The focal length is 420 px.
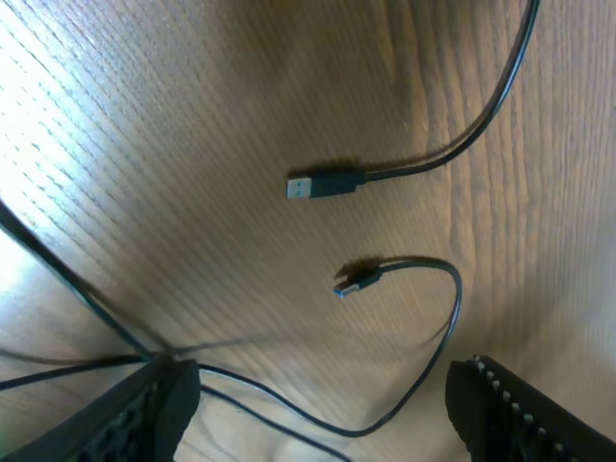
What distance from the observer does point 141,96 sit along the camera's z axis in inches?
6.93

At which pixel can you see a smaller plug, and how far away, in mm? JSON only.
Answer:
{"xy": [353, 279], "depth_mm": 288}

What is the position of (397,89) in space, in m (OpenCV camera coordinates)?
(0.046, -0.073, 0.214)

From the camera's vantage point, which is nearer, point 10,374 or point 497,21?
point 497,21

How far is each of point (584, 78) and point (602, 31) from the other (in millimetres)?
28

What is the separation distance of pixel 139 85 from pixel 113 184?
0.048 metres

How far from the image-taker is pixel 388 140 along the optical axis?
0.231 m

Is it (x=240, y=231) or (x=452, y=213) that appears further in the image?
(x=452, y=213)

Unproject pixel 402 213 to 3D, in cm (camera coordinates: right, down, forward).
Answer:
(6.1, -1.1, 26.8)

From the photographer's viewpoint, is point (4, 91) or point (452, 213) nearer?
point (4, 91)

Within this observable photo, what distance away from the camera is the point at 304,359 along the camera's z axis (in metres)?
0.326

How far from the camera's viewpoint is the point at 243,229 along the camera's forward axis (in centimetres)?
23.3

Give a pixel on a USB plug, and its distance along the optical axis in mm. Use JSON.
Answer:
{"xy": [322, 186], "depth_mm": 229}

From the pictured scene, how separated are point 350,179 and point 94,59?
132 millimetres

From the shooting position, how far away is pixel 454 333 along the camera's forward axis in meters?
0.384

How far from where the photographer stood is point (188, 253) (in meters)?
0.230

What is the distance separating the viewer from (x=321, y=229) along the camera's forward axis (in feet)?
0.828

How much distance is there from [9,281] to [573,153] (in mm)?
355

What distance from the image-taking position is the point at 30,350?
0.232 m
